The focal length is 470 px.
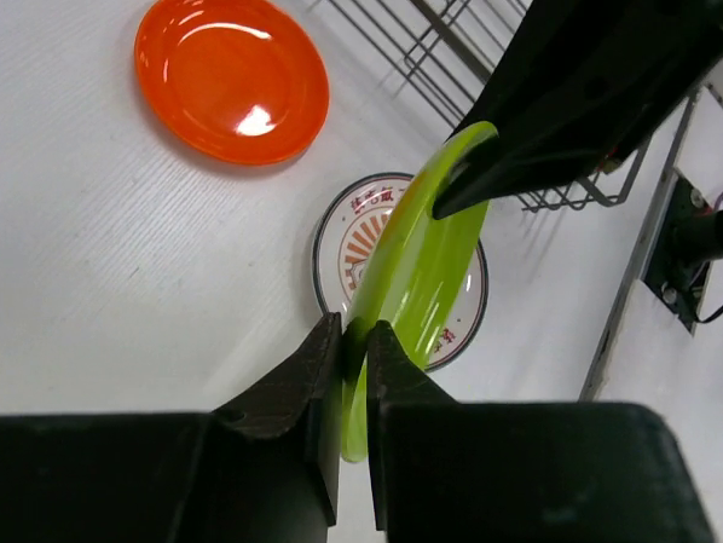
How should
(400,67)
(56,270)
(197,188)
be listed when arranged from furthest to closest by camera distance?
(400,67), (197,188), (56,270)

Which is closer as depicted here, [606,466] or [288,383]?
[606,466]

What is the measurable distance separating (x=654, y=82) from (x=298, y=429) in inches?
7.42

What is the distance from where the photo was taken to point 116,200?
1.101ft

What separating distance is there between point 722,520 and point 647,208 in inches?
15.99

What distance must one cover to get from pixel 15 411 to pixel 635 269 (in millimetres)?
633

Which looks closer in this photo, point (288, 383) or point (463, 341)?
point (288, 383)

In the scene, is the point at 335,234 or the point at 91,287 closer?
the point at 91,287

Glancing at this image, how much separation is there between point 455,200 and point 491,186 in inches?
0.81

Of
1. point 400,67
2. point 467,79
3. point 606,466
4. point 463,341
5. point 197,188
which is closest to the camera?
point 606,466

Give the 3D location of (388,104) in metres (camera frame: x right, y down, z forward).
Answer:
(0.026, -0.161, 0.455)

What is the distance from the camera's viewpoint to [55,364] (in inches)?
11.94

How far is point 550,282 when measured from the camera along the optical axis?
0.51 m

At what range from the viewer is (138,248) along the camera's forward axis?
13.26 inches

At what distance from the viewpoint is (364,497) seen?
37.6 centimetres

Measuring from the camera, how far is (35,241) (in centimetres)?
31.0

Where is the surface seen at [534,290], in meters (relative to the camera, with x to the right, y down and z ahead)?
(0.186, 0.021, 0.501)

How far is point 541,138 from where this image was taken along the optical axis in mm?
184

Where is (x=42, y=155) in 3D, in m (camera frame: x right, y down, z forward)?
(-0.213, -0.078, 0.320)

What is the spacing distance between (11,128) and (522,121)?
32.3cm

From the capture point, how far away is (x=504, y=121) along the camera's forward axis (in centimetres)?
19.9

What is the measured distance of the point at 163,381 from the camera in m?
0.33

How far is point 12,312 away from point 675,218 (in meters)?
0.73
